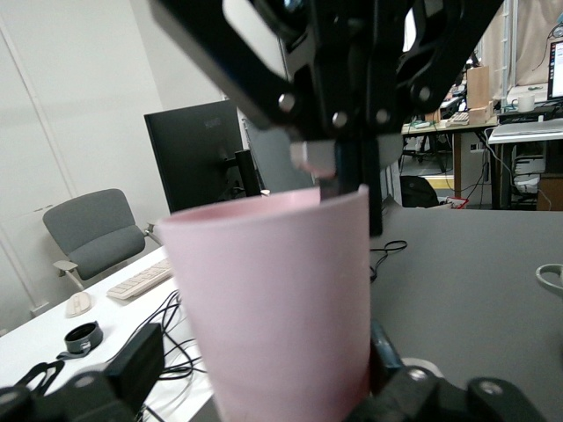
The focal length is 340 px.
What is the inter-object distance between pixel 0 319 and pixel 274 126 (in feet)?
7.551

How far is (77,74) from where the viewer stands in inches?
79.68

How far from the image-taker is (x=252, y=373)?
0.343 ft

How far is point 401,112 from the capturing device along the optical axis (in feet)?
0.435

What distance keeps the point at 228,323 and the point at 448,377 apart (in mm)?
531

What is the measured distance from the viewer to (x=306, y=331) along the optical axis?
0.100m

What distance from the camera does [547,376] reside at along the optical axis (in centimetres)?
48.0

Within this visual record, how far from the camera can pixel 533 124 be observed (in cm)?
195.1

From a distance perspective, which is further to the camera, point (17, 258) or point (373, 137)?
point (17, 258)

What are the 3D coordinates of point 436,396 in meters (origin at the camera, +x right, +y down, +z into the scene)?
(0.045, 0.053, 0.099)

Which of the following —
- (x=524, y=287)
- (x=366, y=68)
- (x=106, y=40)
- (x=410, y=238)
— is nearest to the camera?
(x=366, y=68)

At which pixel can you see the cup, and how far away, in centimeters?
(273,308), 9.6 centimeters

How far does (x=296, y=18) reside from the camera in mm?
116

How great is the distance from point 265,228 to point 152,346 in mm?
87

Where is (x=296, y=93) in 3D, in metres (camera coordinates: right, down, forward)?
(0.004, -0.042, 0.118)

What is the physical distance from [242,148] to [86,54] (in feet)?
5.430

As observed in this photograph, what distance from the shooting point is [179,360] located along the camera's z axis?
67.3 centimetres

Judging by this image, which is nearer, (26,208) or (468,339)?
(468,339)
